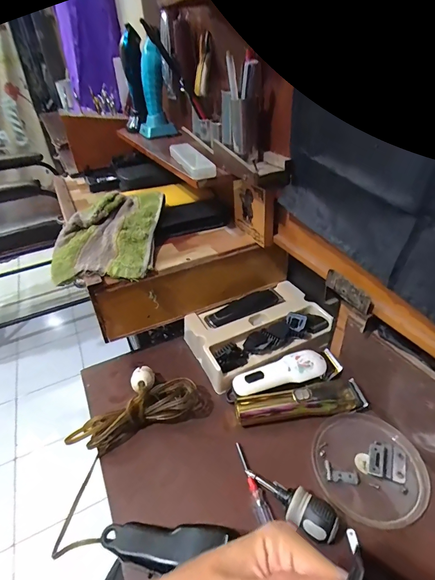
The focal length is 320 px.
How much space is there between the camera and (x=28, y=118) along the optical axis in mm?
2278

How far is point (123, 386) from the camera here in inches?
21.19

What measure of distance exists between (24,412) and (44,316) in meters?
0.532

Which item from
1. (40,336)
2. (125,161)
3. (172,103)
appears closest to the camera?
(172,103)

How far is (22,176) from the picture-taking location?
209.9cm

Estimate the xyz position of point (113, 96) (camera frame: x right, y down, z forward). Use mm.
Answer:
(-295, -550, 910)

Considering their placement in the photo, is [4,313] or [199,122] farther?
[4,313]

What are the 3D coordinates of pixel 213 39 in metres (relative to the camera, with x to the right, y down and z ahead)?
(-0.006, -0.392, 0.502)

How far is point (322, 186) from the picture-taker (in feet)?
1.293

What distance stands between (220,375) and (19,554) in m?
1.129

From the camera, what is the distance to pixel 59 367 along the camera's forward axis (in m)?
1.656

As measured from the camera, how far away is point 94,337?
5.850 feet

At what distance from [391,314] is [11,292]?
2350mm

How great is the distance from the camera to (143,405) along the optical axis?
17.86 inches

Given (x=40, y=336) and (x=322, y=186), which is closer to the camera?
(x=322, y=186)

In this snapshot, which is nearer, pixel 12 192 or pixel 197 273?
pixel 197 273

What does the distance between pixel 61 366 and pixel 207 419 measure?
4.710 feet

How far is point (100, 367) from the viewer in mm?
550

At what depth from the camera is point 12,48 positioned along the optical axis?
6.698ft

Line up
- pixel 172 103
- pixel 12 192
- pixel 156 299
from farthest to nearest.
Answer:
pixel 12 192 > pixel 172 103 > pixel 156 299

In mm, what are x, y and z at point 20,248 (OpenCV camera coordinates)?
(-1011, -211, 1642)

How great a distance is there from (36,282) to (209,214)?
6.826 ft

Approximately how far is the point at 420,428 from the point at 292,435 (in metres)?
0.160
